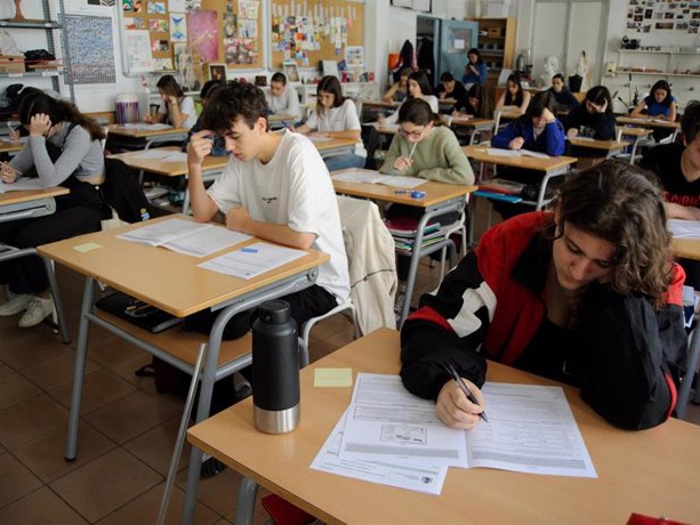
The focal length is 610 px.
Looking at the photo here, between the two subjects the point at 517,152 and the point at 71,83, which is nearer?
the point at 517,152

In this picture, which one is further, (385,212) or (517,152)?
(517,152)

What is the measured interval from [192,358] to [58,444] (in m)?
0.89

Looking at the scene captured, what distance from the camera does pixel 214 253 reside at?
196 centimetres

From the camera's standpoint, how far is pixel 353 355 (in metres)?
1.36

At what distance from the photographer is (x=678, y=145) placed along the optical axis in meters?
2.69

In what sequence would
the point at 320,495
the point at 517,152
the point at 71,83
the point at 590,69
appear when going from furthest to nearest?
the point at 590,69 > the point at 71,83 > the point at 517,152 > the point at 320,495

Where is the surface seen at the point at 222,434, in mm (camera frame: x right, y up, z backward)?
(-224, -301, -1071)

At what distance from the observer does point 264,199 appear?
227 cm

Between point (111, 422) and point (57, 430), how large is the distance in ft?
0.63

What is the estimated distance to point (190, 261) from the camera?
189 cm

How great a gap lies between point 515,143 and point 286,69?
4325 mm

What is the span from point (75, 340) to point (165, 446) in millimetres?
1097

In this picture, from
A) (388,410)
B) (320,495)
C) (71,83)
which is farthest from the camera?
(71,83)

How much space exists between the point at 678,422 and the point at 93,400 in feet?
7.28

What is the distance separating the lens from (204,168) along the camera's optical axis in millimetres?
3670

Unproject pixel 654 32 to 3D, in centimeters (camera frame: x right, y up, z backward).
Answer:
(466, 352, -920)

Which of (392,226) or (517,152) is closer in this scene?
(392,226)

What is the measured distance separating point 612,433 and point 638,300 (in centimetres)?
25

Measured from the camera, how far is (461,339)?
1.34m

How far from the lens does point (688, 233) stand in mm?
2360

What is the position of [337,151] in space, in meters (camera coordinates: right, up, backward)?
(-0.10, 0.89, -4.89)

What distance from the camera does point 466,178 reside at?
326cm
